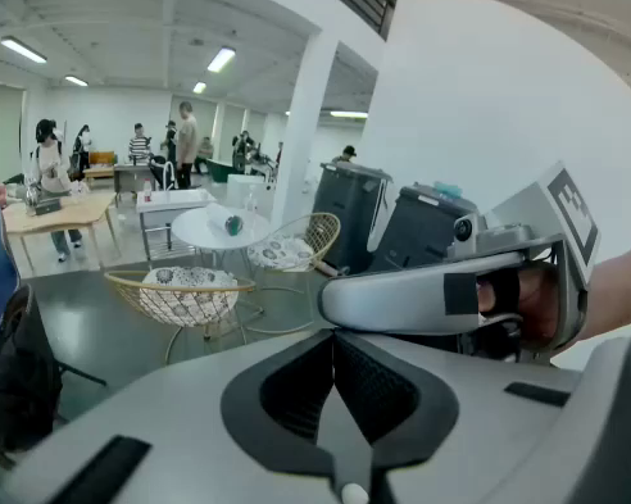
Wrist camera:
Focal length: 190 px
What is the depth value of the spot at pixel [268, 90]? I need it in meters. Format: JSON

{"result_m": 3.974}

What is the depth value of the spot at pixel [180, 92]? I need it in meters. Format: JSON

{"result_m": 3.858}

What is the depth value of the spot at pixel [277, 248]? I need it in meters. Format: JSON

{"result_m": 1.275}

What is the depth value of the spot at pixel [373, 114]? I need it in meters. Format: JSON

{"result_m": 2.002}

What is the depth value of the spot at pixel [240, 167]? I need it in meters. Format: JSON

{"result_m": 4.711}

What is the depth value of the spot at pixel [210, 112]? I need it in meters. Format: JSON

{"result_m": 4.697}

